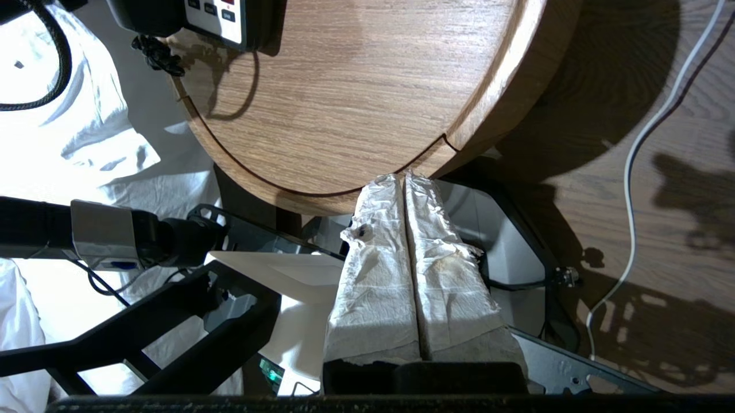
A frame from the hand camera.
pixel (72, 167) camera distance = 62.6 centimetres
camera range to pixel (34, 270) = 108.0 centimetres
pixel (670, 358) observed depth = 72.3 centimetres
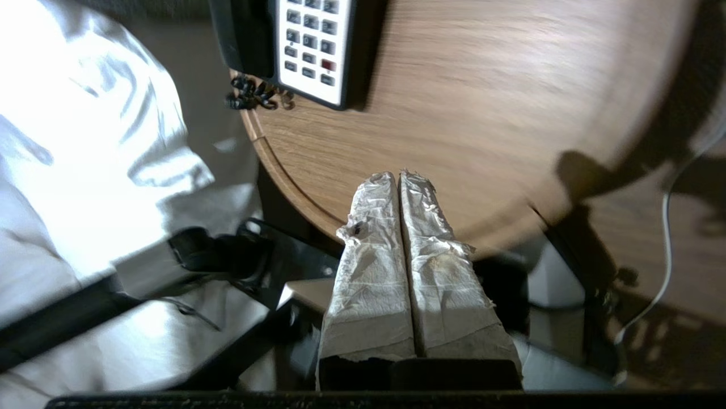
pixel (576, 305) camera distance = 59.6 centimetres
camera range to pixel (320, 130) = 35.2 centimetres
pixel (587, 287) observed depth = 59.0 centimetres
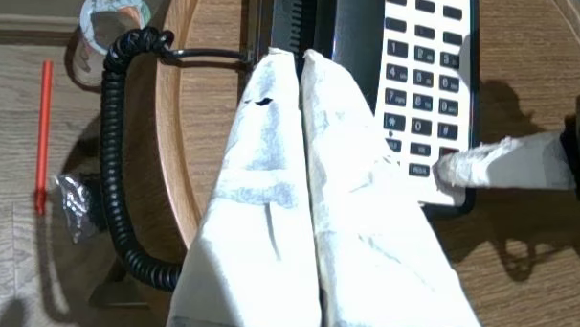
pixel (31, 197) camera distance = 89.5 centimetres
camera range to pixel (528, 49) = 49.8 centimetres
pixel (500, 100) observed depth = 47.4 centimetres
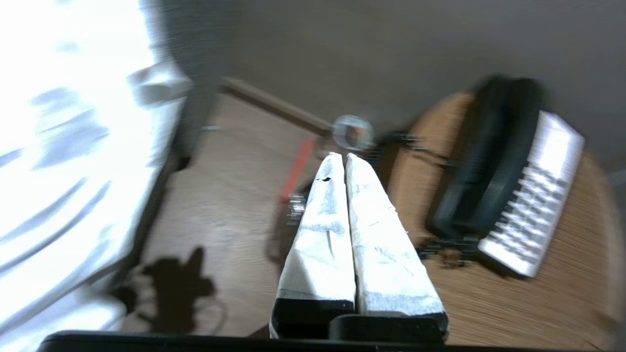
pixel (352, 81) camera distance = 72.8 centimetres
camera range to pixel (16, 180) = 22.5 centimetres
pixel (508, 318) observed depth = 38.8 centimetres
